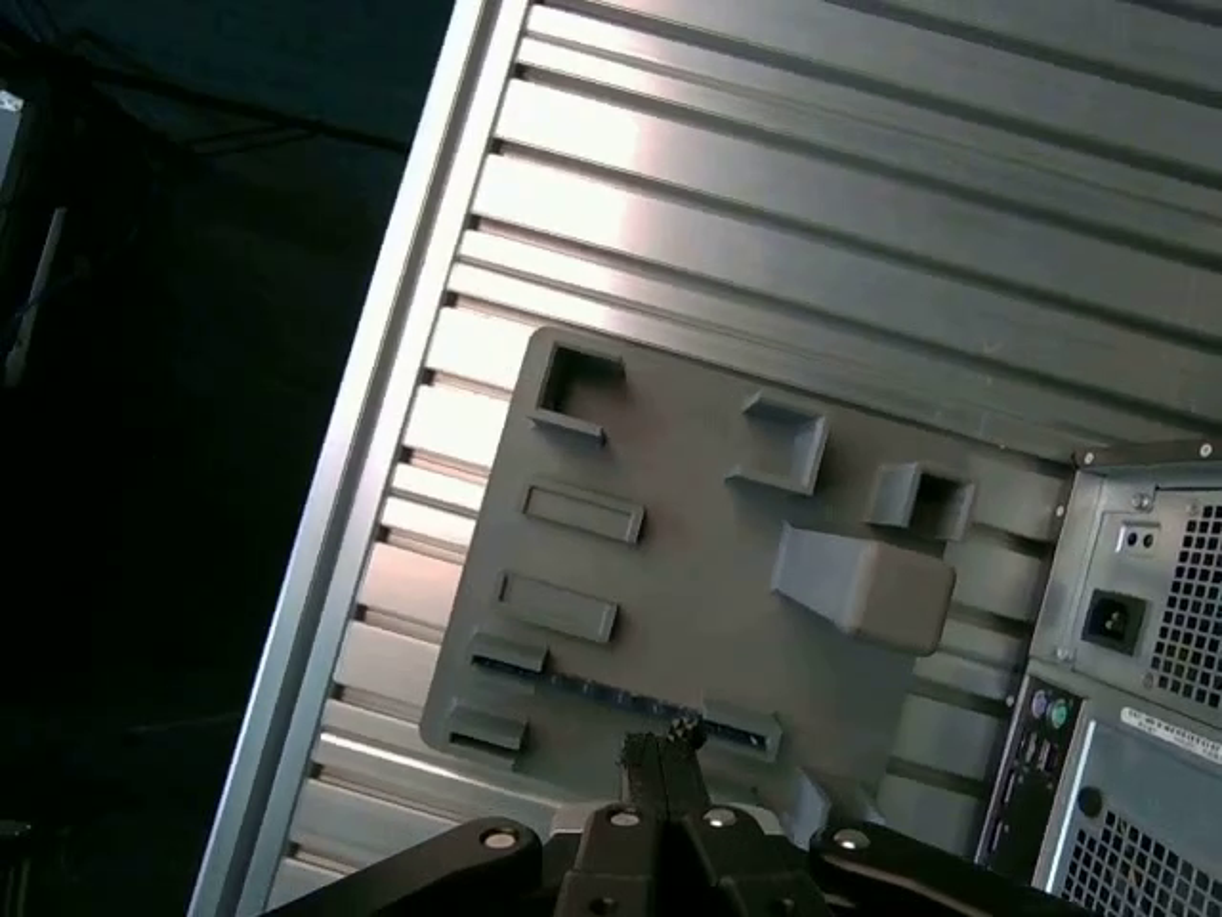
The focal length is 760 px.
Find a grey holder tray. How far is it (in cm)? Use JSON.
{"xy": [617, 606], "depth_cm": 35.6}
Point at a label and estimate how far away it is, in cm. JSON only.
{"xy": [1180, 736], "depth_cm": 25.3}
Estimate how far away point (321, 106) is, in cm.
120.4
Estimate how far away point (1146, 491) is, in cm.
32.5
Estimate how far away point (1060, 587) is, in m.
0.351
